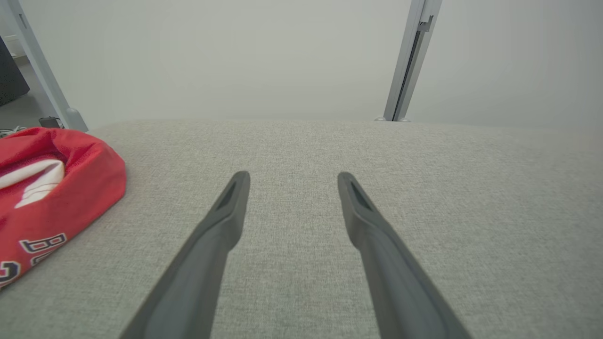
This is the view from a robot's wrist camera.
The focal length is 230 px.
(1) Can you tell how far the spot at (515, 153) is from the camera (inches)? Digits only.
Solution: 11.4
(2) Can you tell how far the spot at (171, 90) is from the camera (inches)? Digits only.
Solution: 25.4
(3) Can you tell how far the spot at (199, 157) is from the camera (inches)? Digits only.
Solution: 10.7
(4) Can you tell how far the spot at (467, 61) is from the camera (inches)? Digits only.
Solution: 22.8
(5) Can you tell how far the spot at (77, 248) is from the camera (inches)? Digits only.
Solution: 6.7
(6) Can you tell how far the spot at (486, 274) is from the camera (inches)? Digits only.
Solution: 6.2
